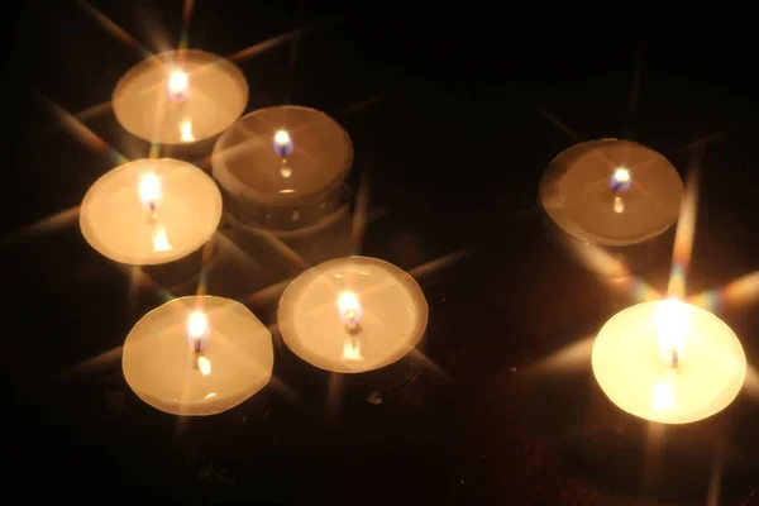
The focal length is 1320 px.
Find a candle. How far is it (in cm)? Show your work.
Location: (668, 362)
Edge pixels: (592, 351), (745, 373)
Size in pixels = sqrt((745 - 592)^2 + (373 - 351)^2) = 155 px
Real size: about 3.8 cm
Depth = focal length * real size / size in pixels = 1320 * 3.8 / 155 = 32.4 cm
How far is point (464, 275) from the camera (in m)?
0.358
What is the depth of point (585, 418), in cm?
32.8
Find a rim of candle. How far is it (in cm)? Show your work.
Location: (673, 367)
Edge pixels: (591, 352), (745, 376)
Size in pixels = sqrt((745 - 591)^2 + (376 - 352)^2) = 156 px
Real size: about 3.8 cm
Depth = focal length * real size / size in pixels = 1320 * 3.8 / 156 = 32.2 cm
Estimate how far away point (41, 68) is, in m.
0.414
